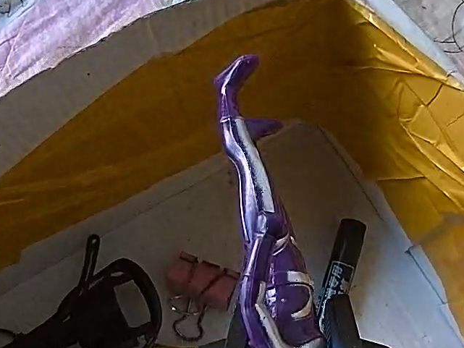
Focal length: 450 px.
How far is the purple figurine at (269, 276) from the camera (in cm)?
10.7
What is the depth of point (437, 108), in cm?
14.0
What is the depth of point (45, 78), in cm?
12.2
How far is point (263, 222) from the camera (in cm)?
11.1
